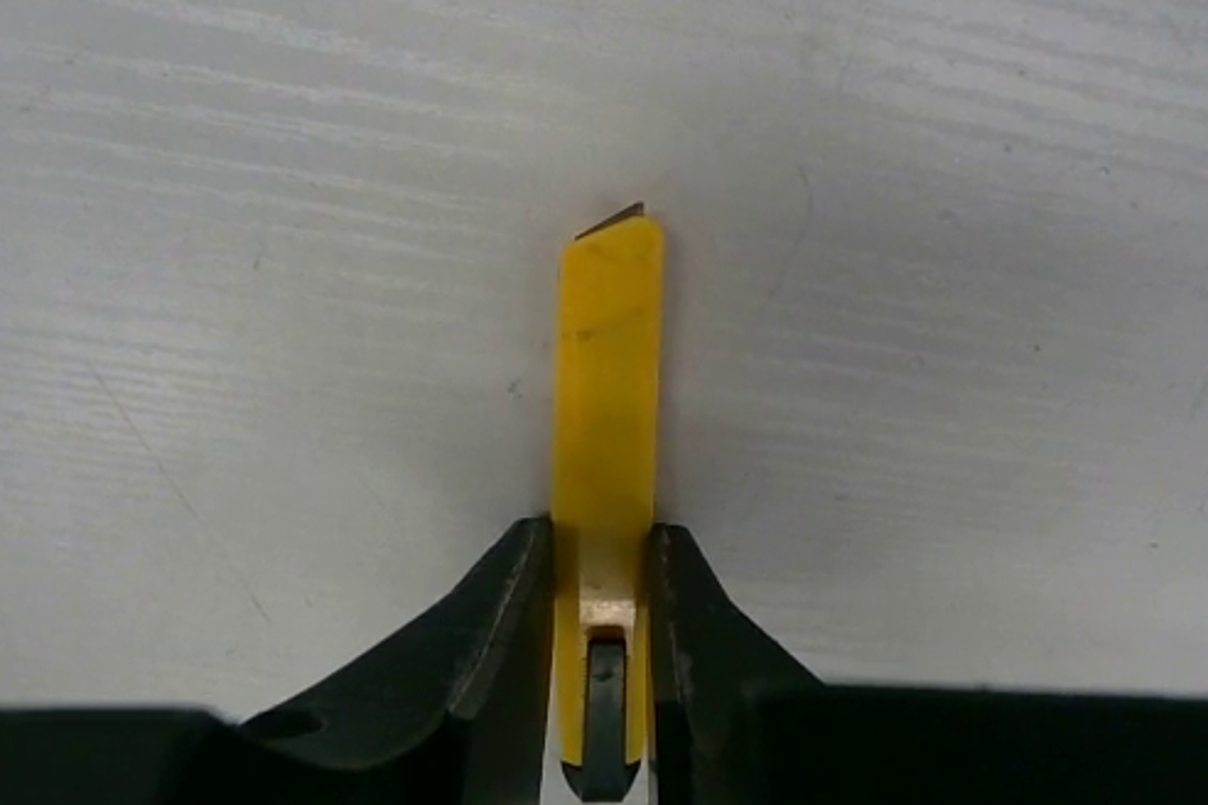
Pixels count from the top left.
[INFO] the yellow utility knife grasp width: 1.4 centimeters
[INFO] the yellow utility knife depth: 12.7 centimeters
